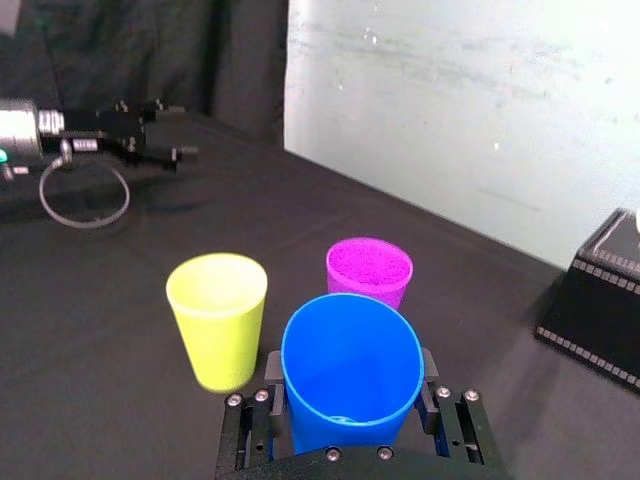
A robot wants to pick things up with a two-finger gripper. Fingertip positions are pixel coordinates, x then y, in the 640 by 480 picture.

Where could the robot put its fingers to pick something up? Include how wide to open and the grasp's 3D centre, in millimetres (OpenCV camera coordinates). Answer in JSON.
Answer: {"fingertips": [[155, 322], [281, 308]], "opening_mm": 85, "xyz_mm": [-71, 47, 270]}

